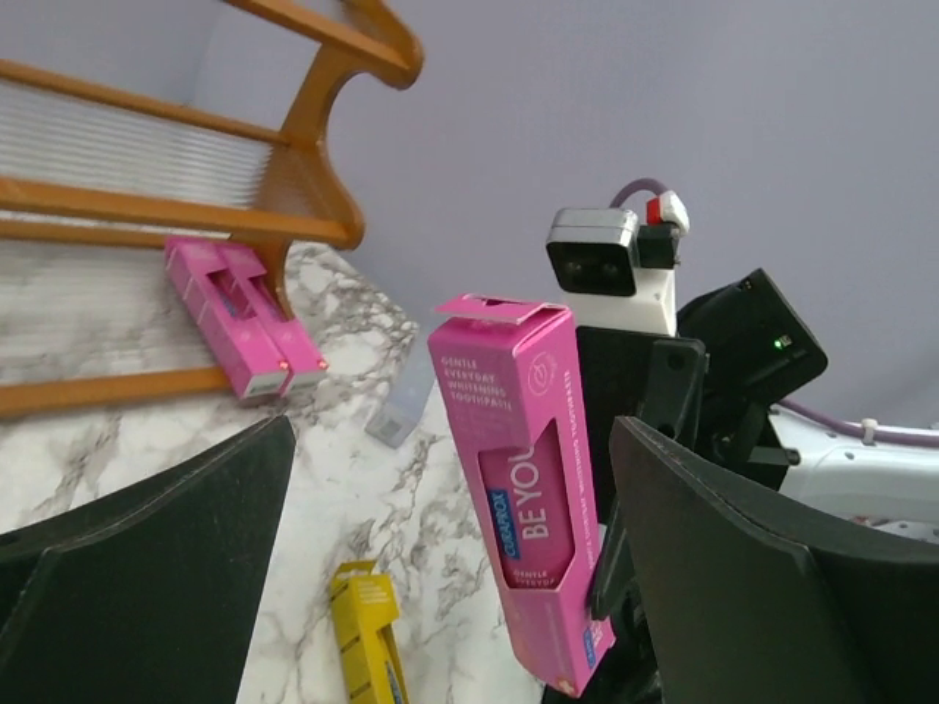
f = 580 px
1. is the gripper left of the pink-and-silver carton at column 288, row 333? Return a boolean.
False
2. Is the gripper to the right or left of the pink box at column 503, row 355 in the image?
left
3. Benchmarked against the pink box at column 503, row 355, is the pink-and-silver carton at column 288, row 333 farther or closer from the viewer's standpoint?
farther
